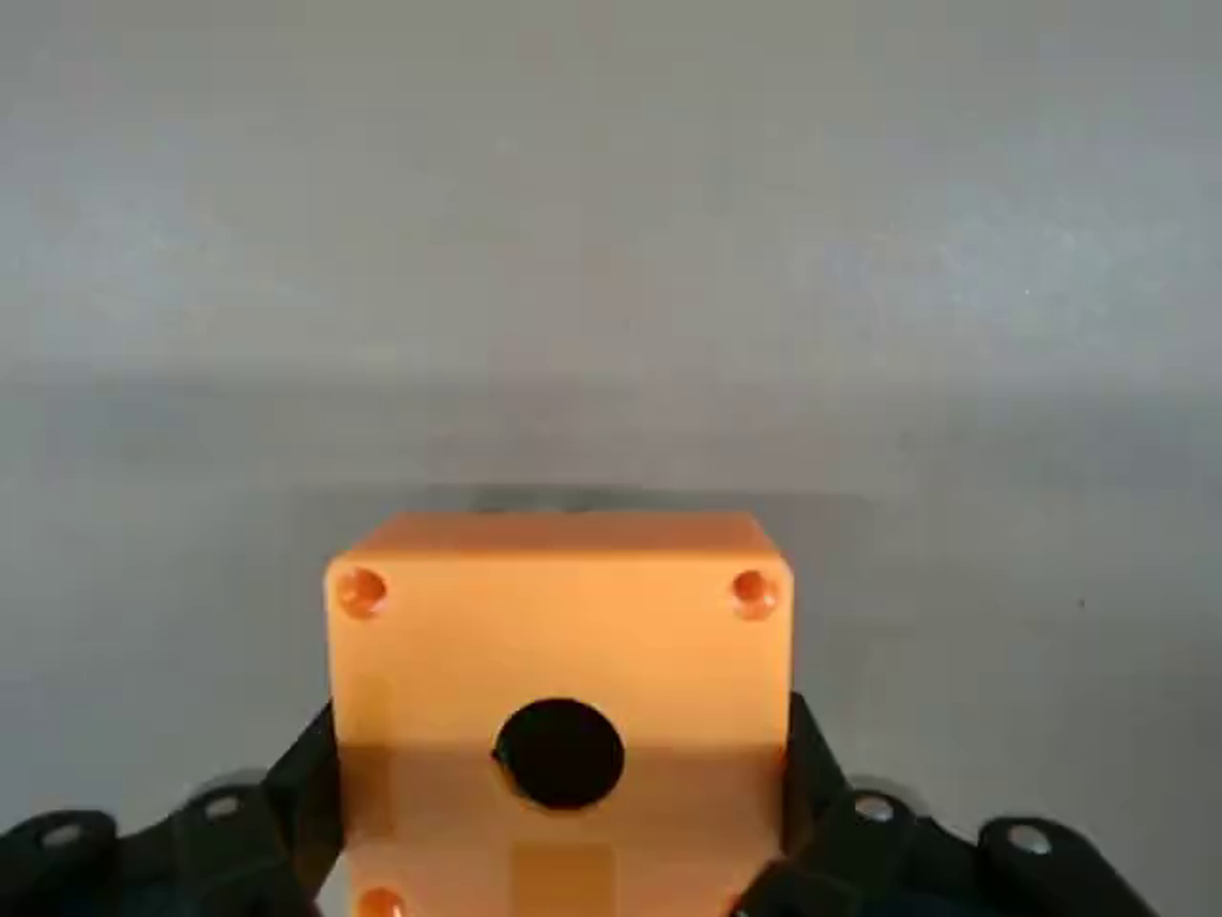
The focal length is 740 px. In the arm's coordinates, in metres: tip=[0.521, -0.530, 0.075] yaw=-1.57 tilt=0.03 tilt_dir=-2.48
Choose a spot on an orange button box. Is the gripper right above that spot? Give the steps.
Orange button box: at (558, 686)
Where the gripper would land: (575, 709)
Offset right in the picture ≈ -0.001 m
Offset up in the picture ≈ 0.020 m
Picture right, in the arm's axes = (cos(yaw), sin(yaw)) = (cos(-1.57), sin(-1.57)) = (0.001, -1.000)
Picture up, in the arm's axes = (-sin(yaw), cos(yaw)) = (1.000, 0.001)
Move = offset right · picture right + offset up · picture up = -0.001 · (0.001, -1.000) + 0.020 · (1.000, 0.001) = (0.020, 0.001) m
New position = tip + move = (0.521, -0.530) + (0.020, 0.001) = (0.541, -0.529) m
Distance to move = √(0.020² + 0.001²) = 0.02002 m
Lined up (within 0.02 m)? 0.02002 ≥ 0.02, so no
